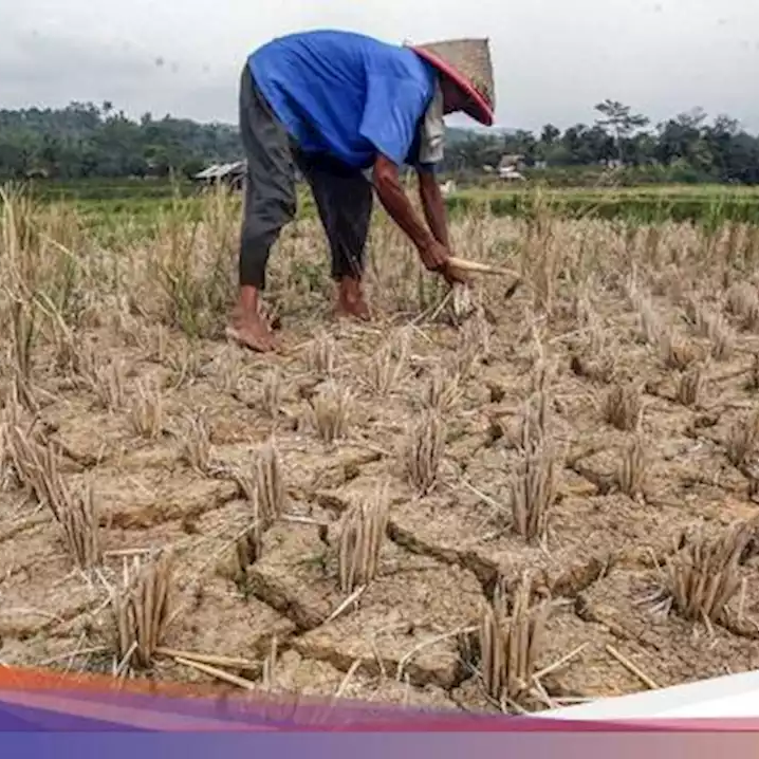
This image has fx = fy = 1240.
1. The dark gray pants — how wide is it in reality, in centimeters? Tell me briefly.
43 cm wide.
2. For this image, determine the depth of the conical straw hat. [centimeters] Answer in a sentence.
The camera is 377 cm from the conical straw hat.
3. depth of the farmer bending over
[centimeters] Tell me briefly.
434 cm, roughly.
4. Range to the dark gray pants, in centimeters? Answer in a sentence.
It's 438 cm away.
